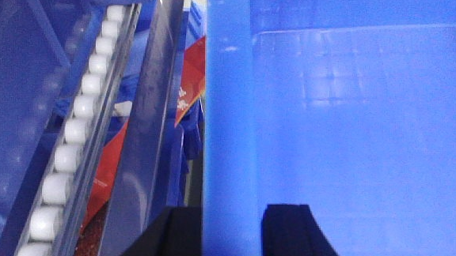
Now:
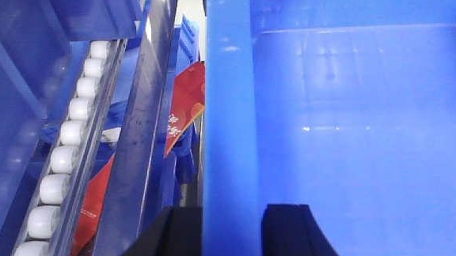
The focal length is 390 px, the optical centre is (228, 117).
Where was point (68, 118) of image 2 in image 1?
[81, 93]
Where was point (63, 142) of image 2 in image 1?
[76, 114]
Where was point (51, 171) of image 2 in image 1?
[64, 141]
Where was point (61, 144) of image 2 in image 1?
[74, 116]
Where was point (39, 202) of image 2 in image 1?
[54, 170]
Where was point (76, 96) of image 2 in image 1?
[89, 69]
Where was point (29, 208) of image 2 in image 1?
[45, 173]
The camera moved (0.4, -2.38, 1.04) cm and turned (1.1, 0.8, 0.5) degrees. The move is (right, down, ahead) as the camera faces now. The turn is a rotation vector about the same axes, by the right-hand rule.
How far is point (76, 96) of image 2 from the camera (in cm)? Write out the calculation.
Same point in image 1: (89, 69)
Lens distortion: small
Corrected for the turn = (89, 69) rotated by (-1.1, -0.8, -0.5) degrees = (83, 78)
Disparity in y = 78 - 96 = -18 px
Pixels from centre = 78 - 117 = -39 px
Depth = (focal length * move down - pixels from centre * move ahead) / disparity = (390 * (-2.38) - (-39) * 1.04) / (-18) = (-928.2 - (-40.56)) / (-18) = -887.64 / (-18) = 49.3 cm
